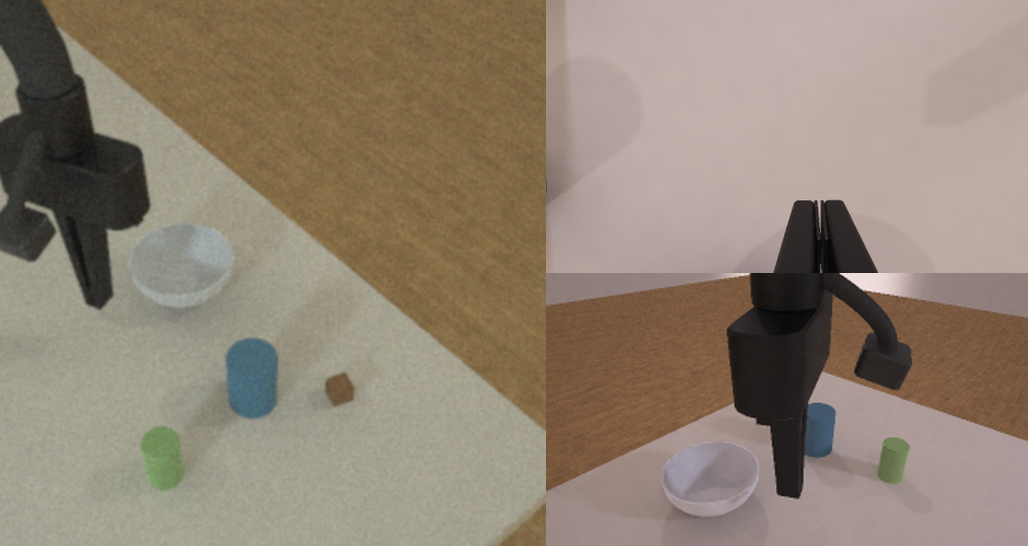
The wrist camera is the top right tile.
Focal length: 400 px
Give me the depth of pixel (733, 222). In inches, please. 8.6 inches
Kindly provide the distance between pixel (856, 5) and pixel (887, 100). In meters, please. 0.049 meters
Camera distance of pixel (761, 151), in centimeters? 20.9 centimeters
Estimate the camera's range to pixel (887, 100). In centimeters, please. 19.9 centimeters
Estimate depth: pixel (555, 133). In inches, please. 8.5 inches
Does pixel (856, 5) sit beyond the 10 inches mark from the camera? no
